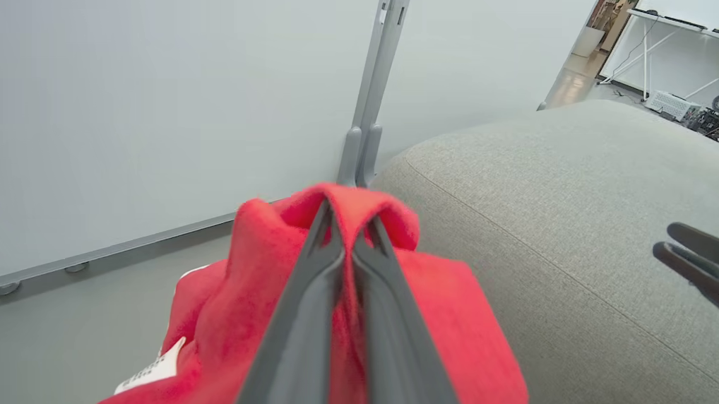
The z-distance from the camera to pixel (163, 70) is 46.0 cm.
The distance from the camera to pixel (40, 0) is 33.0 cm.
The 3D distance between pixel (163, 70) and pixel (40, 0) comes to 15.3 cm.
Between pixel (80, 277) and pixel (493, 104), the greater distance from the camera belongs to pixel (493, 104).
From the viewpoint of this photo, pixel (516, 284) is 40.8 cm away.
